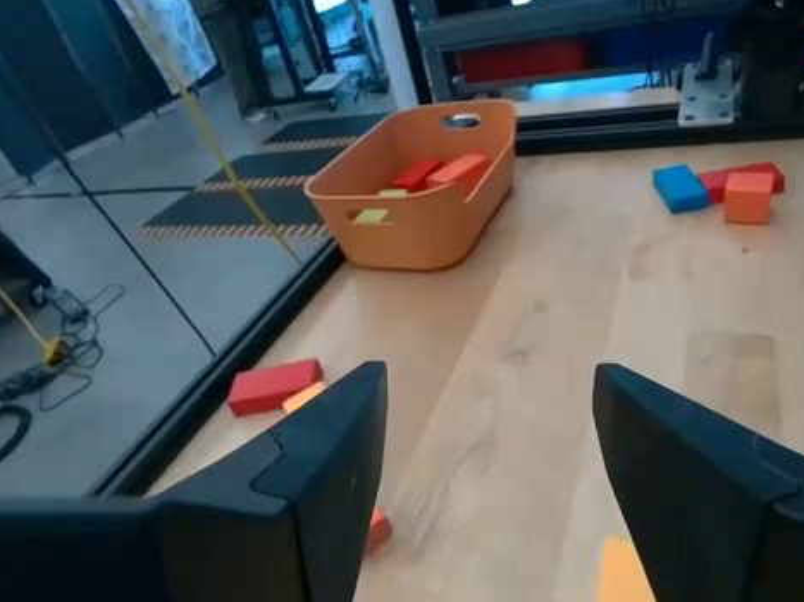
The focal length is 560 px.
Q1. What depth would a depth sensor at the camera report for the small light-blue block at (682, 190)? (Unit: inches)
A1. 18.1

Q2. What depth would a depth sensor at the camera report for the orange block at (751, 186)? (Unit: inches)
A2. 16.2

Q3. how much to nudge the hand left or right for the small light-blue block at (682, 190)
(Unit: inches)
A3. 7.3 right

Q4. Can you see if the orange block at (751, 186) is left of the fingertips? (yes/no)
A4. no

